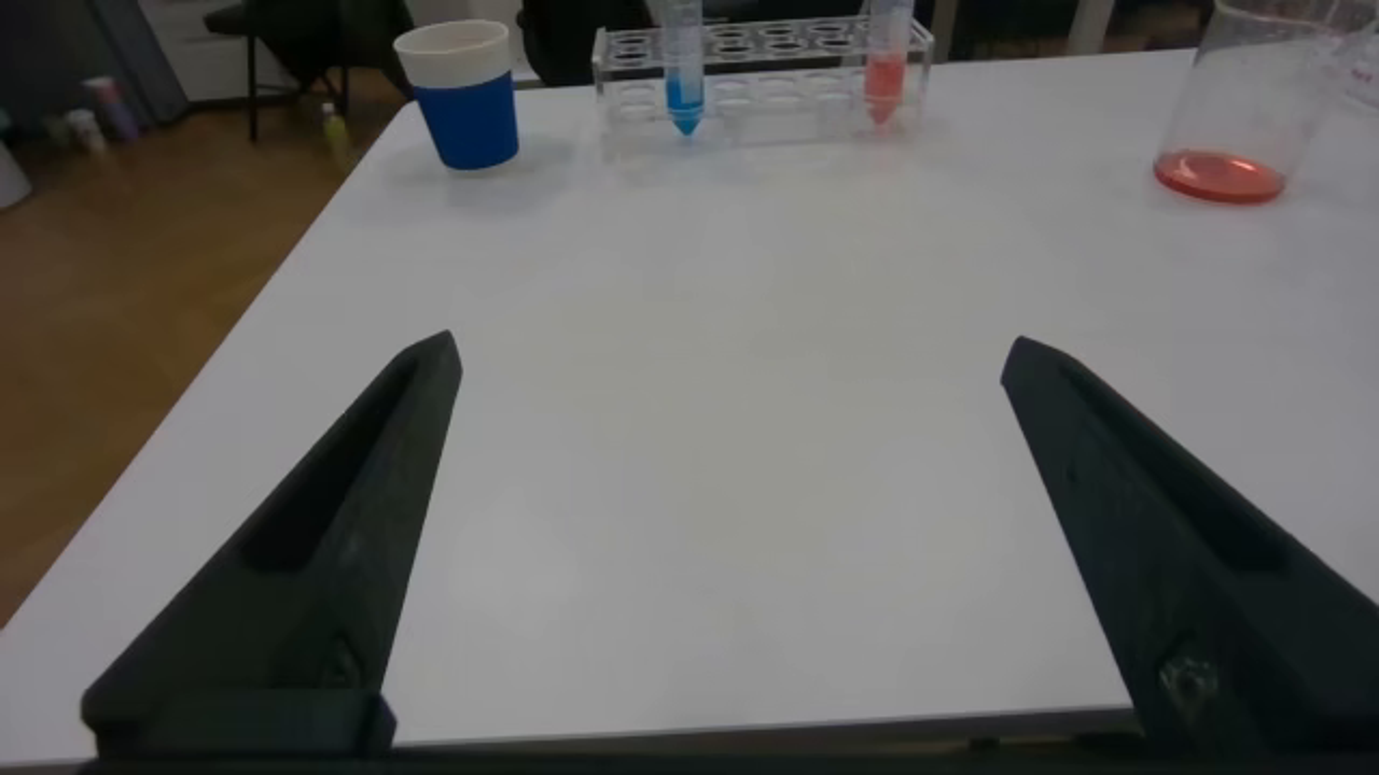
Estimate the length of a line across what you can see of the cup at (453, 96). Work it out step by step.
Real span ≈ 6.4 cm
Edge pixels: (417, 100), (512, 90)
Span in pixels = √((512 − 417)² + (100 − 90)²) = 96 px
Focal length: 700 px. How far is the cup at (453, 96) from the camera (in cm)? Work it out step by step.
Depth = focal length × real span / span in pixels = 700 × 6.4 / 96 = 46.7 cm
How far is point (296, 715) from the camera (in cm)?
6.9
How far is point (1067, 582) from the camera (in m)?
0.24
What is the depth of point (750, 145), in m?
0.52
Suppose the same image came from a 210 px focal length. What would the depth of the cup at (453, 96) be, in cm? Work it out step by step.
Depth = focal length × real span / span in pixels = 210 × 6.4 / 96 = 14.0 cm
